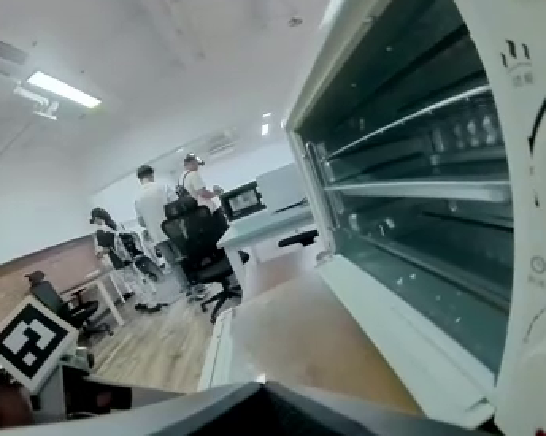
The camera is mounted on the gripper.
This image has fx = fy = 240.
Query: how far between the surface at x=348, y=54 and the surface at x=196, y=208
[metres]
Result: 2.29 m
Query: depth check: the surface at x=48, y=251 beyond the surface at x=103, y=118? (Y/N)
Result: N
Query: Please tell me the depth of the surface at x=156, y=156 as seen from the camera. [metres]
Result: It's about 3.84 m away.
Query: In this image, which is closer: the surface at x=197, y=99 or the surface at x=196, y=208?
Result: I'd say the surface at x=196, y=208.
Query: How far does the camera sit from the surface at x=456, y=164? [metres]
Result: 0.31 m.
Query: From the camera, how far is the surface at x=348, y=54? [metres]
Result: Somewhere near 0.15 m.
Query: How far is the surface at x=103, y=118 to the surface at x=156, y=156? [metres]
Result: That's roughly 1.16 m.
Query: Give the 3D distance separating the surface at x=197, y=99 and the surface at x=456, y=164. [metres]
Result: Close to 4.16 m.
